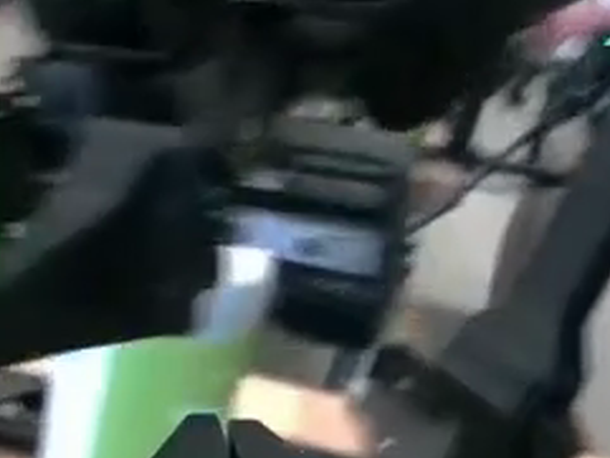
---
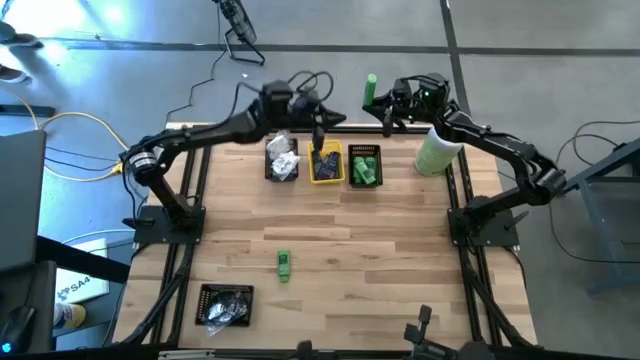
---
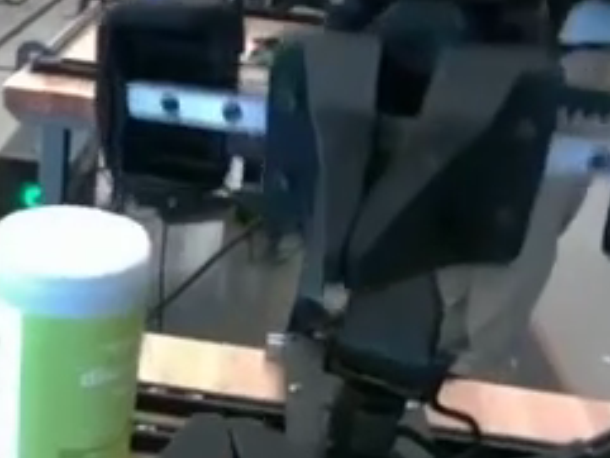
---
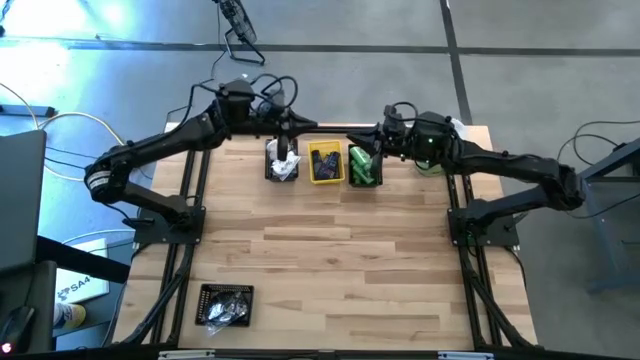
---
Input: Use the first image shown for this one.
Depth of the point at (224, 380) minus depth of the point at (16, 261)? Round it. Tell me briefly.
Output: It's 25 cm deeper.
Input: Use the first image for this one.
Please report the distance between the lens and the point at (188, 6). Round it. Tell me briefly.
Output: Close to 22 cm.
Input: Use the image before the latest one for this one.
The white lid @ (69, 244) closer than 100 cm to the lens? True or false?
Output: True.
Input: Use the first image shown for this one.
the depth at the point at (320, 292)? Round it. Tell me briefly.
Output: Its depth is about 22 cm.
